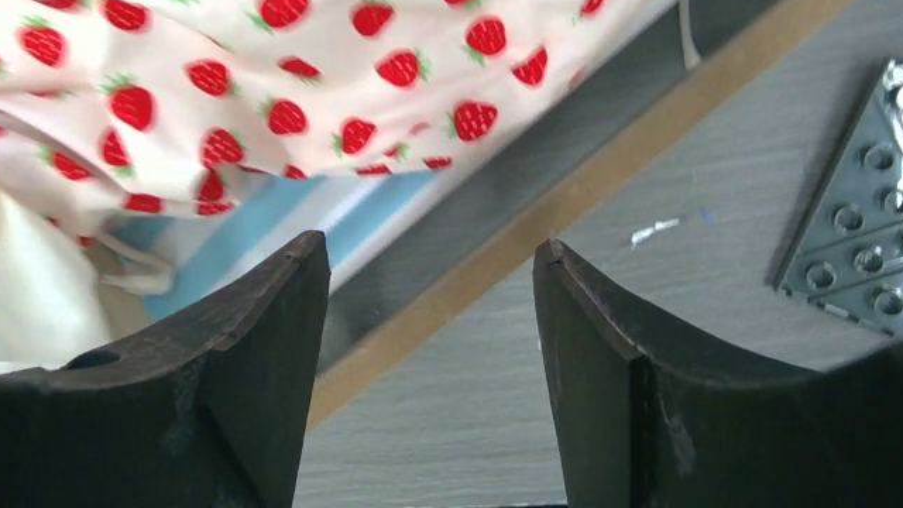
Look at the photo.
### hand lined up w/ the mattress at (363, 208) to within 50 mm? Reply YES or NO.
NO.

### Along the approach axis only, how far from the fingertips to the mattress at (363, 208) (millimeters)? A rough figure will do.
79

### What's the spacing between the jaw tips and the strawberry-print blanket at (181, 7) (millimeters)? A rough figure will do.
115

